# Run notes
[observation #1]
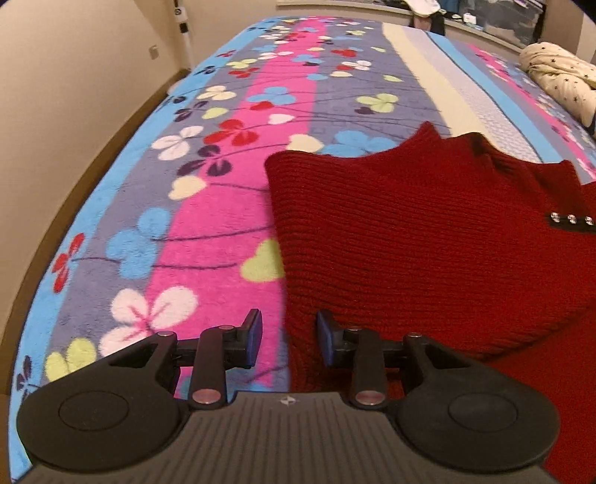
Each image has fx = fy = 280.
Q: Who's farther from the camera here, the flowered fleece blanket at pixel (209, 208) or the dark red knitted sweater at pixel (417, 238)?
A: The flowered fleece blanket
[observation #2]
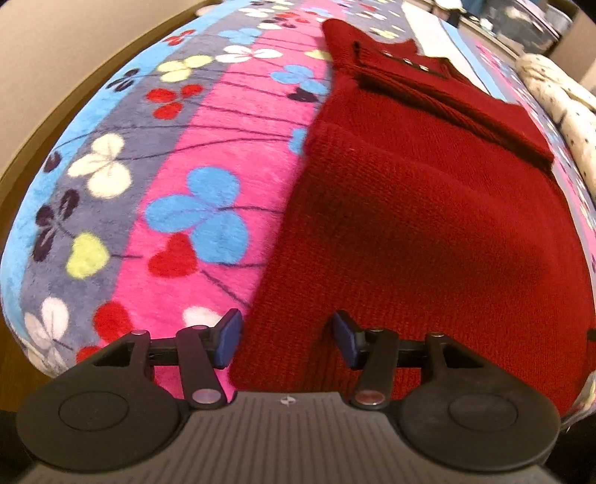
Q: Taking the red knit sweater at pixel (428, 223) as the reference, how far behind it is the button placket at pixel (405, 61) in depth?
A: Approximately 16 centimetres
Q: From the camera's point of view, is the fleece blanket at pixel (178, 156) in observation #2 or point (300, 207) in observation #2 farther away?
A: The fleece blanket at pixel (178, 156) in observation #2
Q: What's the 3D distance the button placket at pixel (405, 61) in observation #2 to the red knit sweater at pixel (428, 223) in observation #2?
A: Approximately 32 centimetres
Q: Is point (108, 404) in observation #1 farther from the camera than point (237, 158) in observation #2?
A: No
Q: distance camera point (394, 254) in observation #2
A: Approximately 16 centimetres
